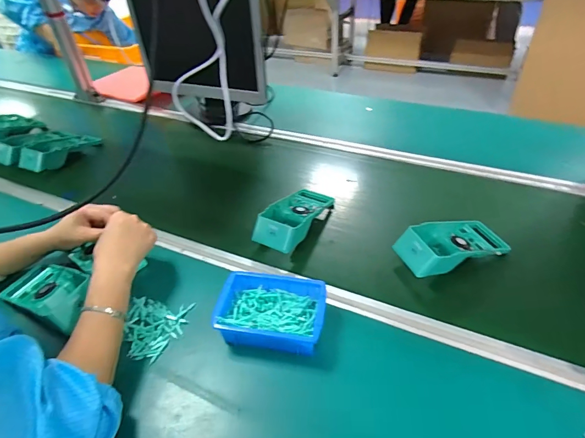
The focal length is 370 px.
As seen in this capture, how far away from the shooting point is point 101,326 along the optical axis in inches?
18.05

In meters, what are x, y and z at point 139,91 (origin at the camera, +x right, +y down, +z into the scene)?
(-0.463, -0.386, 1.117)

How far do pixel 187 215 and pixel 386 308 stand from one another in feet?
1.412

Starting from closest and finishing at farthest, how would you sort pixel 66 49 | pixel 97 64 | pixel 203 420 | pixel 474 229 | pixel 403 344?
pixel 203 420
pixel 403 344
pixel 474 229
pixel 66 49
pixel 97 64

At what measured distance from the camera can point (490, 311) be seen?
1.818 ft

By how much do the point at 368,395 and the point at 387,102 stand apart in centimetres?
85.4

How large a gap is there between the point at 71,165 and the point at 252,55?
1.699ft

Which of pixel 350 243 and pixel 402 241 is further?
pixel 350 243

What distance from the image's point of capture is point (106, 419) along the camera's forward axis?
42.0 cm

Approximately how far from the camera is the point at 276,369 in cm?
49.0

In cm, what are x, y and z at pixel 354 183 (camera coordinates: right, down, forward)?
(13.6, -7.8, 80.8)

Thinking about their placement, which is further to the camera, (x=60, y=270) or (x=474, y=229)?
(x=474, y=229)

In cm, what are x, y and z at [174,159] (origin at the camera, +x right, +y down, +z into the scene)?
(-29.7, -14.8, 92.5)

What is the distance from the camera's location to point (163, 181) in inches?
34.53

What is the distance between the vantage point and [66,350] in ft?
1.441

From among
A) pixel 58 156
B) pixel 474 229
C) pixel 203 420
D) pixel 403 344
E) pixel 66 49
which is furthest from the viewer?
pixel 66 49

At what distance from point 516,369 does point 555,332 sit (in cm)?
9.5

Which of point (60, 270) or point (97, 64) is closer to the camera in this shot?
point (60, 270)

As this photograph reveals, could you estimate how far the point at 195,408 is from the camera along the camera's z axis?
46.6 cm

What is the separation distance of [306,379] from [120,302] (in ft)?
0.889

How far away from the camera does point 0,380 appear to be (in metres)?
0.346

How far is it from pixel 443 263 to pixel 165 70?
2.783 ft

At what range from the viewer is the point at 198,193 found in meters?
0.821
